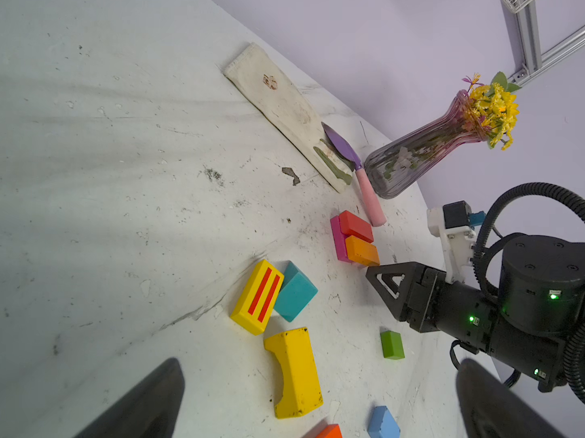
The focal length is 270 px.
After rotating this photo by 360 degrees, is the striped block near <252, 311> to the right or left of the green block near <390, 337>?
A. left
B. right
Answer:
A
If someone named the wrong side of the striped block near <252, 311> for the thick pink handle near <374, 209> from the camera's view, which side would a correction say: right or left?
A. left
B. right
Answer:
B
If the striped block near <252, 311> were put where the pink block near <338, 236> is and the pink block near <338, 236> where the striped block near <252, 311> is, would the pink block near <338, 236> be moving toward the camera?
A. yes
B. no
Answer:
A
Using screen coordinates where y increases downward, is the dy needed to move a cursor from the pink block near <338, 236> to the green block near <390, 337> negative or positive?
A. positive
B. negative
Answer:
A
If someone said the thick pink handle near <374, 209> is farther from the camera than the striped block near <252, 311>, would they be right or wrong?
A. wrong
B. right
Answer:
B
